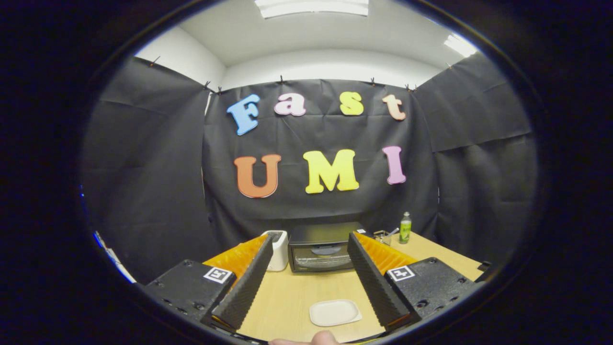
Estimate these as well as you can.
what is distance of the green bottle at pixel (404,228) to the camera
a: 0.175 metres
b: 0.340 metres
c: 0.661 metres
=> c
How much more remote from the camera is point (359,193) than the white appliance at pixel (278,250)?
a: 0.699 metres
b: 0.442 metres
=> b
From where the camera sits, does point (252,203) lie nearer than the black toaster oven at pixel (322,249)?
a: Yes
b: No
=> b
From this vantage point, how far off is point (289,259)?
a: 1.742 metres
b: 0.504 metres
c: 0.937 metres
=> b
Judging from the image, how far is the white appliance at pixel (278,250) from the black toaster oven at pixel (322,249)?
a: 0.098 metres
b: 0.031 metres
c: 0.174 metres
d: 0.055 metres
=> c
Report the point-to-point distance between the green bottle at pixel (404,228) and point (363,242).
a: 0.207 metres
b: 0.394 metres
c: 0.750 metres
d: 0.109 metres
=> c
